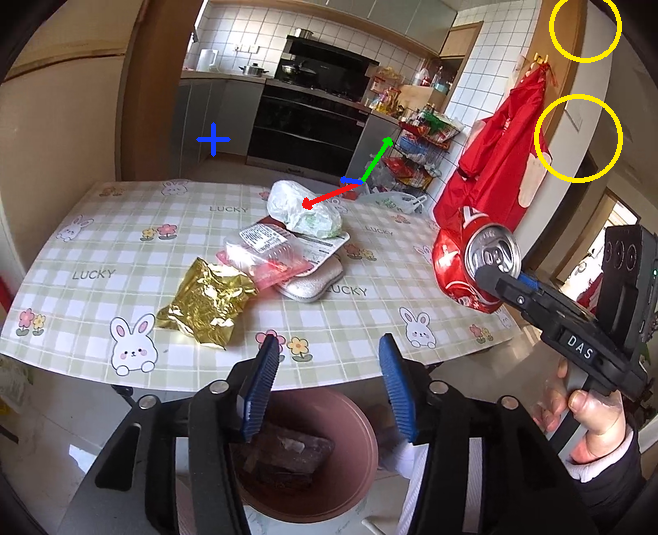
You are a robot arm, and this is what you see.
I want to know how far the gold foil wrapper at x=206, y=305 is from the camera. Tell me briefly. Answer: The gold foil wrapper at x=206, y=305 sits about 0.327 m away.
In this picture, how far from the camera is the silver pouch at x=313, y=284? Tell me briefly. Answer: That's 0.418 m.
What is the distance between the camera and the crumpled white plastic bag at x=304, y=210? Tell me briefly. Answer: Roughly 0.451 m from the viewpoint.
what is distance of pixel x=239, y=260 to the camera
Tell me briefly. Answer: 0.400 m or so.
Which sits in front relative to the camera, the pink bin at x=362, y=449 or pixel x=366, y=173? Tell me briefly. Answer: Looks like the pink bin at x=362, y=449.
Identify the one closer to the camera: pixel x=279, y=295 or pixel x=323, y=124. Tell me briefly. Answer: Pixel x=279, y=295 is closest.
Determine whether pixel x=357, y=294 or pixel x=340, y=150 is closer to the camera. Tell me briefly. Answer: I'd say pixel x=357, y=294.
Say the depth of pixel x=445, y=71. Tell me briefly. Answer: Estimated at 1.463 m.
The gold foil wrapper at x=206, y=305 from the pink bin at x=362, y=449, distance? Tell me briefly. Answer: Roughly 0.362 m in a straight line.
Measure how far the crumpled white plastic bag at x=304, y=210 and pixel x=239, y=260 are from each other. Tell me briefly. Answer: Looks like 0.149 m.
